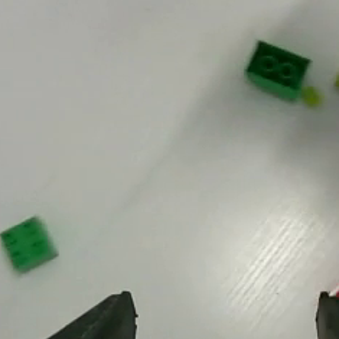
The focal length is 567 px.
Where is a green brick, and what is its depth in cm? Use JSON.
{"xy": [29, 244], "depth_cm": 43.0}
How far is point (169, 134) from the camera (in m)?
0.468
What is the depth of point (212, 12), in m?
0.488
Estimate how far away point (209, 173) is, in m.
0.464
